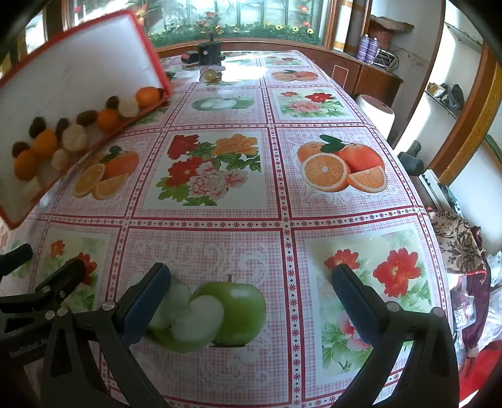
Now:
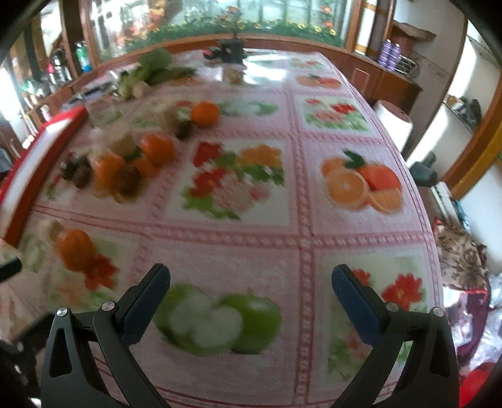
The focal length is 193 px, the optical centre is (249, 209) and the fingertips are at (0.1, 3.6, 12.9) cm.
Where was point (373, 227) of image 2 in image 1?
[357, 206]
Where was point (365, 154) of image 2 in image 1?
[343, 137]
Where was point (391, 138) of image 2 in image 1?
[370, 120]
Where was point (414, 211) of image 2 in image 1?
[400, 186]
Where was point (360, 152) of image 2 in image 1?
[338, 135]
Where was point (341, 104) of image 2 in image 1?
[317, 94]
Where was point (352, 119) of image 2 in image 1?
[328, 107]
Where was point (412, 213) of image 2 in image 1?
[398, 189]
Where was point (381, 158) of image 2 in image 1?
[361, 139]
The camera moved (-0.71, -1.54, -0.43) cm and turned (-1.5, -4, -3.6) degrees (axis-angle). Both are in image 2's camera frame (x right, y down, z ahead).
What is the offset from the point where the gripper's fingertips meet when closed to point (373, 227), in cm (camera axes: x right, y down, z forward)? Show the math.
Match in image 1: (357, 206)
Lens distortion: too large to triangulate
Depth ≈ 13.7 cm
Right of the camera ≈ 10.4 cm
Down from the camera ≈ 1.5 cm
Offset = (right, down, depth) − fingertips = (10.4, 1.5, 13.7) − (0.1, 3.6, 12.9) = (10.3, -2.1, 0.8) cm
Between the fingers? no
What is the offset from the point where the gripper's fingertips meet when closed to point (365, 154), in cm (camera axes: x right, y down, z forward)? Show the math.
Match in image 1: (343, 137)
Lens distortion: noticeable, but triangulation still works here
With the camera's turn undone = (343, 137) rotated by (1.5, 4, 3.6) degrees = (366, 135)
Shift in y = 135 − 154 = -19 px
Pixels from centre = 135 − 209 = -74 px
Depth = (focal length × move down − pixels from centre × move ahead) ÷ shift = (193 × (-1.54) − (-74) × (-0.43)) ÷ (-19) = (-297.22 − 31.82) ÷ (-19) = -329.04 ÷ (-19) = 17.3 cm
Right of the camera ≈ 12.3 cm
Down from the camera ≈ -5.8 cm
Offset = (right, down, depth) − fingertips = (12.3, -5.8, 17.3) − (0.1, 3.6, 12.9) = (12.2, -9.4, 4.4) cm
Between the fingers? no
